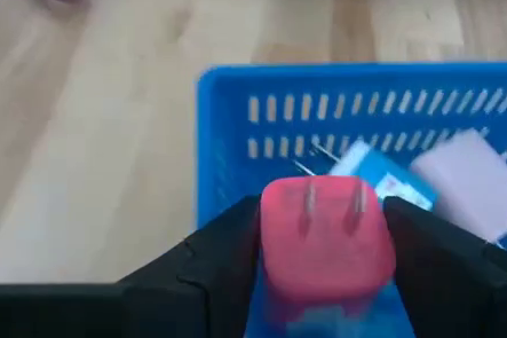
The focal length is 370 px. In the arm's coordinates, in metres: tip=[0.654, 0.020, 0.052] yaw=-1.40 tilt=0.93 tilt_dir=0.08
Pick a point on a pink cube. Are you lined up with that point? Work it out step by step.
Pink cube: at (323, 237)
Going straight down, the gripper lands at: (322, 208)
Offset right in the image ≈ -0.003 m
Offset up in the image ≈ -0.014 m
Image right, in the arm's axes = (cos(yaw), sin(yaw)) = (cos(-1.40), sin(-1.40)) = (0.170, -0.985)
Image up, in the arm's axes = (-sin(yaw), cos(yaw)) = (0.985, 0.170)
Move = offset right × image right + offset up × image up = -0.003 × (0.170, -0.985) + (-0.014) × (0.985, 0.170) = (-0.014, 0.001) m
New position = tip + move = (0.654, 0.020) + (-0.014, 0.001) = (0.640, 0.021) m
Distance to move = √((-0.014)² + 0.001²) = 0.014 m
Lined up (within 0.02 m)? 0.014 < 0.02, so yes
